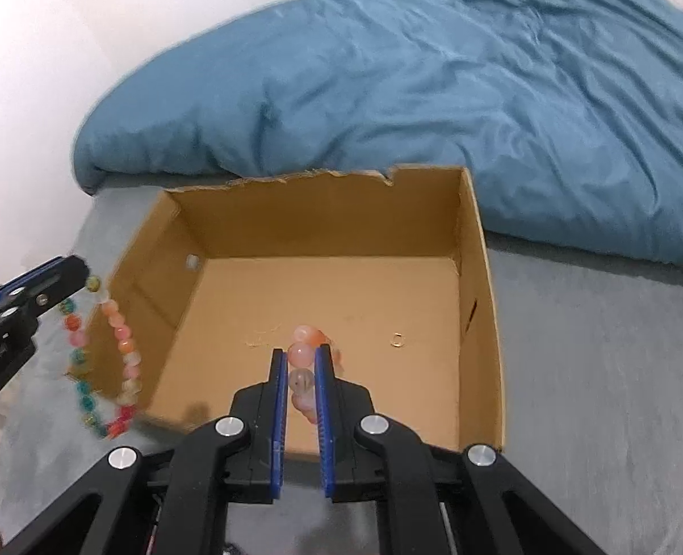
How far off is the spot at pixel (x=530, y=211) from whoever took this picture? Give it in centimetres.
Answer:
It's roughly 29.7cm from the lens.
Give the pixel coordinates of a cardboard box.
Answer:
(x=481, y=320)
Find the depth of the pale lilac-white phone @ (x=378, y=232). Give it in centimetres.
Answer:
This photo doesn't show any pale lilac-white phone.
